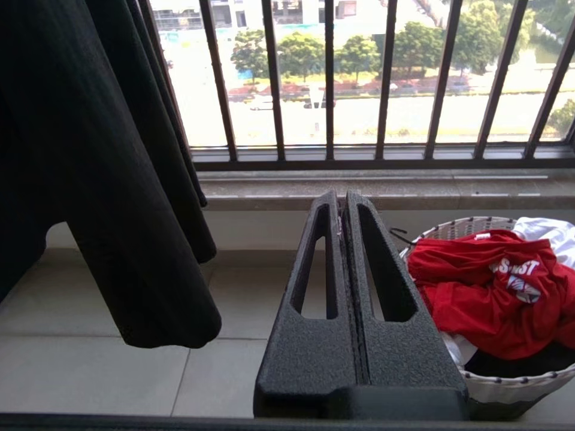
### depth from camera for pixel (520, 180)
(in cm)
99.0 centimeters.

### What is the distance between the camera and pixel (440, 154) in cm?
99.9 centimeters.

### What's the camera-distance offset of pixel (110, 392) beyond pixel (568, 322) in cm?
36.4 centimeters.

